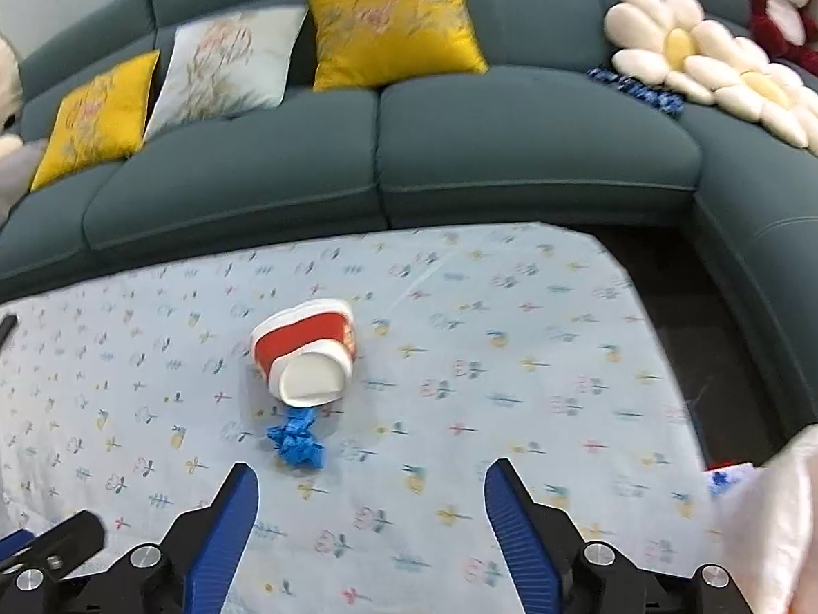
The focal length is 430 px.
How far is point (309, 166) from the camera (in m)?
0.746
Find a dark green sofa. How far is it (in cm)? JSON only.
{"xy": [508, 155], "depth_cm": 68.9}
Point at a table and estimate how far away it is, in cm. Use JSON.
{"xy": [542, 328], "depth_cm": 33.7}
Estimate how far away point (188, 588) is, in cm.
7.1
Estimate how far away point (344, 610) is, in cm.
23.1
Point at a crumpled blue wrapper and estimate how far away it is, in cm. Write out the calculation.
Position in the image: (297, 442)
Edge pixels: (294, 407), (294, 469)
Span in pixels = 469 - 407 = 62 px
True span ≈ 4.4 cm
Distance = focal length * true span / span in pixels = 430 * 4.4 / 62 = 30.5 cm
